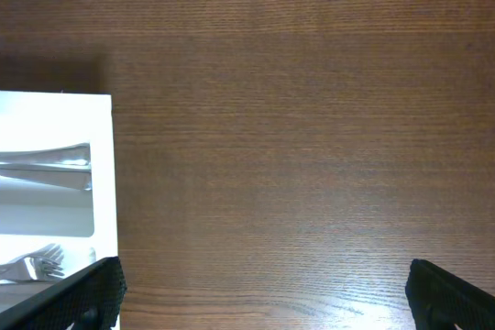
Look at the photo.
Query: Tell me whether the fork is left or right of the end effector. Reply in plain English.
Result: The answer is left.
Query: Forward gap along the tool axis between gripper tips and the fork? In centimeters, please. Reply in plain English.
Result: 14.6 cm forward.
